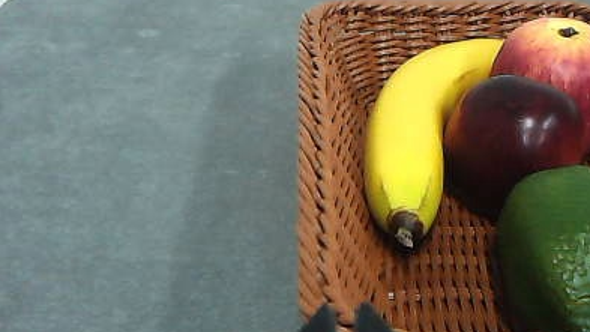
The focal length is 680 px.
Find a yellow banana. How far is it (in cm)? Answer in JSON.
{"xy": [413, 128], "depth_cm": 31.8}
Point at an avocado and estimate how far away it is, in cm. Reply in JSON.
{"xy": [580, 253], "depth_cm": 23.5}
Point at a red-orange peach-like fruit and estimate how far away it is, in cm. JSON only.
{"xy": [563, 57], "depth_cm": 33.6}
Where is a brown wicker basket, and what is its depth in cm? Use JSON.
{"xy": [349, 250], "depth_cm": 24.6}
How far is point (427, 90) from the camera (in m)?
0.35
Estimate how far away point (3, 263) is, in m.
0.30
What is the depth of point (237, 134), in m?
0.41
